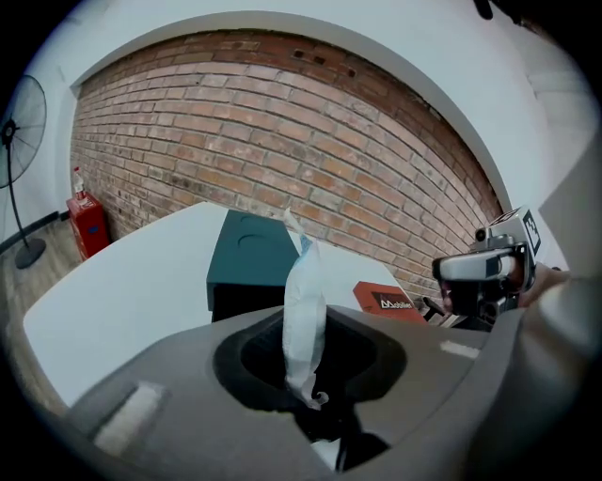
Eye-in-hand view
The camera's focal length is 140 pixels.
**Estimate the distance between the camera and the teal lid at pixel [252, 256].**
22.0 centimeters

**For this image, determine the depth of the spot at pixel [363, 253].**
59.1 centimeters

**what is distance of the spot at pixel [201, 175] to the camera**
44.7 centimeters

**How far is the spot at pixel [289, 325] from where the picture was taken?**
7.2 centimeters

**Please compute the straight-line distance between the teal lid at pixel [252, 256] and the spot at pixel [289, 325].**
16.6 centimeters

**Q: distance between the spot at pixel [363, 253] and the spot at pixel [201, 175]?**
73.1 centimeters

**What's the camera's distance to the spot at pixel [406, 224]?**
53.5 centimeters

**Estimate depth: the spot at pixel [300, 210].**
51.3 centimeters

